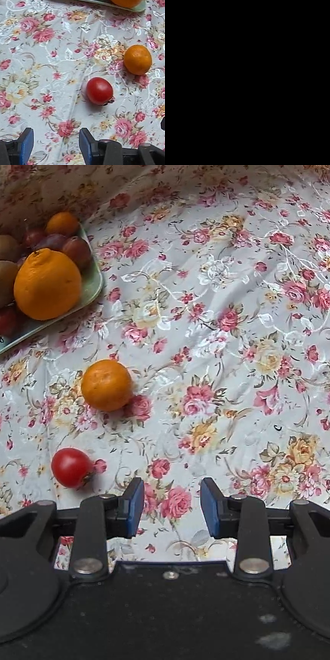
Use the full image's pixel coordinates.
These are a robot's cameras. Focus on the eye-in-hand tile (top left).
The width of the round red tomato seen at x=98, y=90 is 3.5 centimetres.
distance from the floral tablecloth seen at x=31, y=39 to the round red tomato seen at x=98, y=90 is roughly 11.8 centimetres
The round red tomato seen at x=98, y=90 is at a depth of 22.3 centimetres.
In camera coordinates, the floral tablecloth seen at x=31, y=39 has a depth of 25.3 centimetres.
